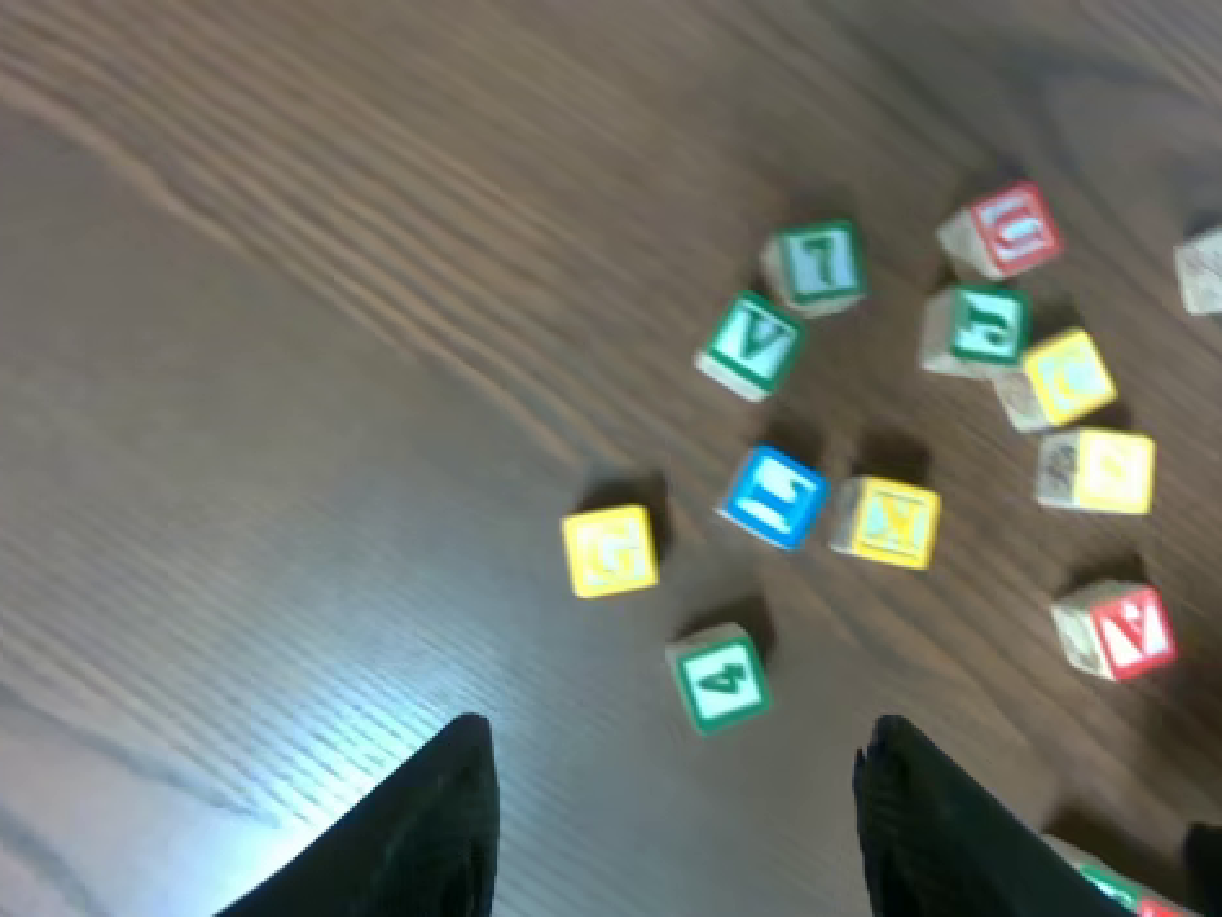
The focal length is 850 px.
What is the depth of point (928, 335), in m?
0.349
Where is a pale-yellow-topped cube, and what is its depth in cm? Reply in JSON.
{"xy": [1065, 366], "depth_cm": 32.7}
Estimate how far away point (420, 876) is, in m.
0.070
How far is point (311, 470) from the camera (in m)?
0.333
